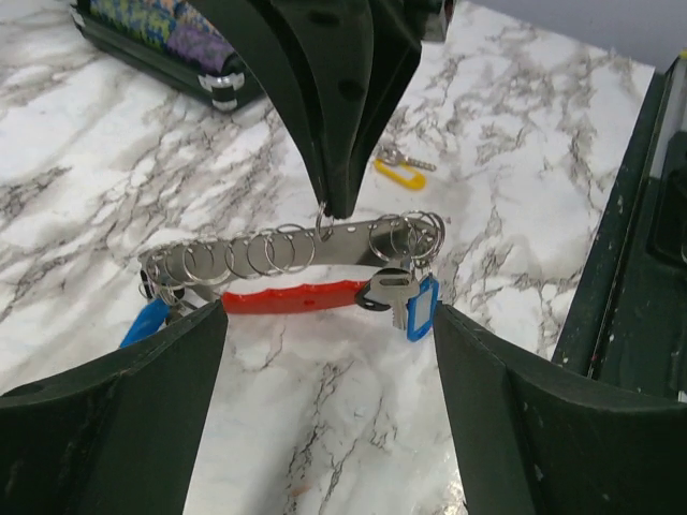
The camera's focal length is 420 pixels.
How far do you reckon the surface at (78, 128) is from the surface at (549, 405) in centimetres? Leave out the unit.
41.4
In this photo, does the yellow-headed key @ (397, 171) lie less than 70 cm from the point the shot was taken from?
yes
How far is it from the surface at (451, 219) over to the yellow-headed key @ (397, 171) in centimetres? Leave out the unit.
6.5
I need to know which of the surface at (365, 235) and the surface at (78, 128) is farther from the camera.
surface at (78, 128)
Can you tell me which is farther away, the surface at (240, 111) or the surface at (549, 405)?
surface at (240, 111)
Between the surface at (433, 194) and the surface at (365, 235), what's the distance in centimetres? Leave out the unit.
18.3
